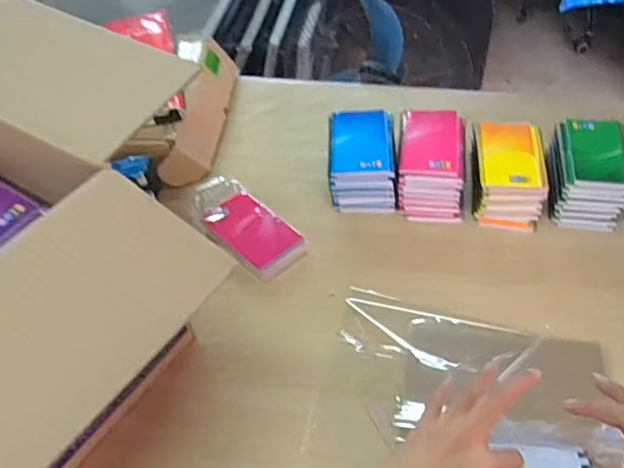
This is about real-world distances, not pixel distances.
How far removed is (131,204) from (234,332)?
0.308 meters

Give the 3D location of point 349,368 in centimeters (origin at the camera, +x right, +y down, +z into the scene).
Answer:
(5.1, 17.5, 70.3)

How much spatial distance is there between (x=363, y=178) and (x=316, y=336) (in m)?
0.248

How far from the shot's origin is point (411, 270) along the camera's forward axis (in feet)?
2.529

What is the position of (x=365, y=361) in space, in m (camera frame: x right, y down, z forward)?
(0.071, 0.166, 0.704)

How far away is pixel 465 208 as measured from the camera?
0.864 meters

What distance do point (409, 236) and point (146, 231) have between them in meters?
0.425

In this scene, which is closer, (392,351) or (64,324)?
(64,324)

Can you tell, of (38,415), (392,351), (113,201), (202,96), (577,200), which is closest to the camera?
(38,415)

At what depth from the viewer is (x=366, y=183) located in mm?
837

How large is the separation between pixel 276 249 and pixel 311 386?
22.0cm

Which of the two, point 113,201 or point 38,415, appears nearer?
point 38,415

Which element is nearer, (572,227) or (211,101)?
(572,227)

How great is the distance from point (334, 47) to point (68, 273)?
7.343 feet

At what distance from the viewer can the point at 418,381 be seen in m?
0.688

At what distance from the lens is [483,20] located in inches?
97.23

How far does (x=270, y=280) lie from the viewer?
2.672 ft

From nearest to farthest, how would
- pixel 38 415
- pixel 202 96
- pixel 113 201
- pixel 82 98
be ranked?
pixel 38 415, pixel 113 201, pixel 82 98, pixel 202 96

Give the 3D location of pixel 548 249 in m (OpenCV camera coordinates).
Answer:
(0.356, 0.023, 0.793)

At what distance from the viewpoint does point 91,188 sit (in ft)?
1.662

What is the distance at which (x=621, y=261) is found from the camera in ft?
2.576

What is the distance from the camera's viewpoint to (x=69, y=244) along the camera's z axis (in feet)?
1.574

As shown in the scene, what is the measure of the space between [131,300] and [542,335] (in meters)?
0.522
